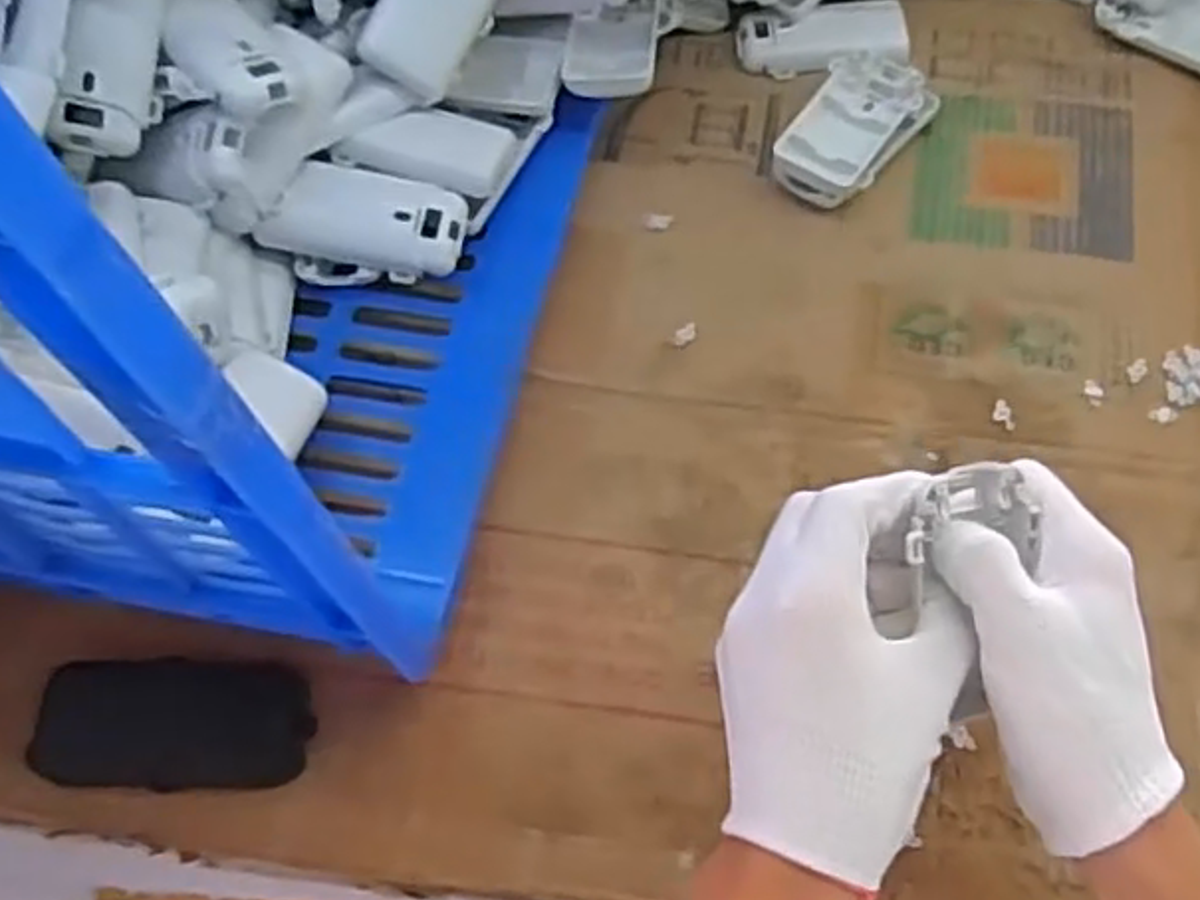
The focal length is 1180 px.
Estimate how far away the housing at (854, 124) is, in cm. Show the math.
Edge pixels: (911, 63), (789, 195)
Physical span ≈ 9.5 cm
Span in the image = √((911 - 789)² + (195 - 63)²) = 180 px
Distance = focal length × physical span / span in the image = 1180 × 9.5 / 180 = 62.3 cm
